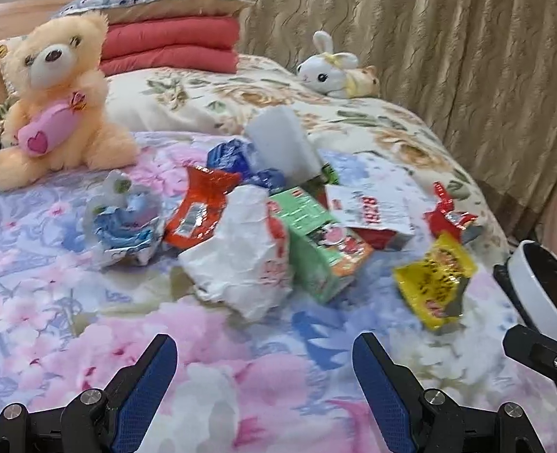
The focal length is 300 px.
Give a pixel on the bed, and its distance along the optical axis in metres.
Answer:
(34, 310), 0.144 metres

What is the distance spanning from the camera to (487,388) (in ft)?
0.503

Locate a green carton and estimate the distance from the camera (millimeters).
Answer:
(320, 246), 204 millimeters

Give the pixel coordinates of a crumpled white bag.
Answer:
[243, 251]

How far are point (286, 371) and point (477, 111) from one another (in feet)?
5.729

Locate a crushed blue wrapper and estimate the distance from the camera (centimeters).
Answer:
(126, 227), 18.7 centimeters

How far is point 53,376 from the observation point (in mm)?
114

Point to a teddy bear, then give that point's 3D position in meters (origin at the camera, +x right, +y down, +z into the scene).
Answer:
[58, 96], at (-0.232, -0.150, 0.238)

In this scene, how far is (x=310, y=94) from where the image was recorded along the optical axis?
2.344 ft

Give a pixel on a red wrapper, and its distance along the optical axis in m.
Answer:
[199, 212], 0.215 m

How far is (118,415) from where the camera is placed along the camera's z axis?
0.193 feet

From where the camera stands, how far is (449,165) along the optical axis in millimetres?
529

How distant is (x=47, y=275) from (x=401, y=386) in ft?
0.745

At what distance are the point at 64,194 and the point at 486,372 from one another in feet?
1.372

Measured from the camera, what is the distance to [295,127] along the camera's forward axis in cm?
27.2

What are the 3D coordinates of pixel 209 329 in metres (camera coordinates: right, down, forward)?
(-0.041, 0.060, 0.167)

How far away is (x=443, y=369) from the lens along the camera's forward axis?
0.163 metres

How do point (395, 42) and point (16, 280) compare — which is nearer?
point (16, 280)

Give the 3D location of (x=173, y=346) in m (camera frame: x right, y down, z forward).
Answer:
(-0.041, 0.046, 0.105)

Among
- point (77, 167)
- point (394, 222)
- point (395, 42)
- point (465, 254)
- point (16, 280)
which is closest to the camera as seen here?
point (16, 280)

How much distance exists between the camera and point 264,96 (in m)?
0.598

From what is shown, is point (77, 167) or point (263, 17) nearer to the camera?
point (77, 167)

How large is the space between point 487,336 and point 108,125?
1.457 feet
